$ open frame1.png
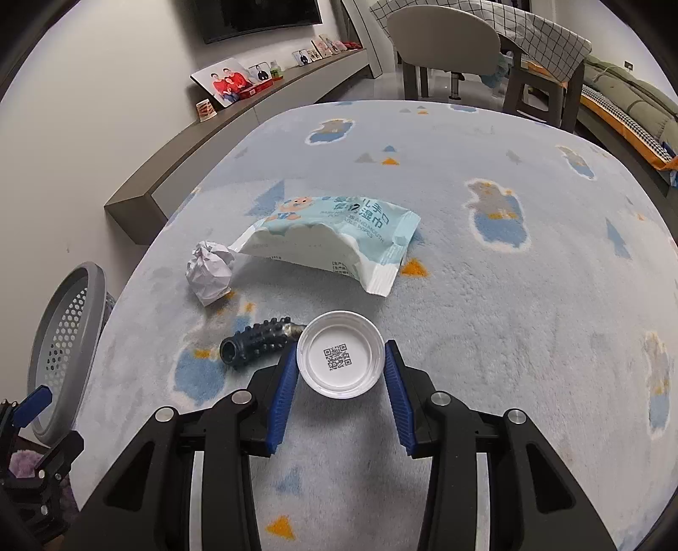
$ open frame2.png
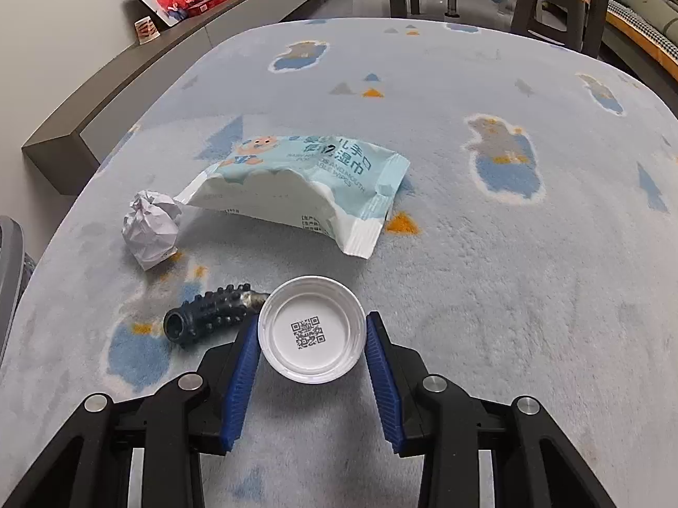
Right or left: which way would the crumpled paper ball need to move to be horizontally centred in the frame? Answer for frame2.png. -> Right
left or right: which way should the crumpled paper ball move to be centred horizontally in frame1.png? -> Right
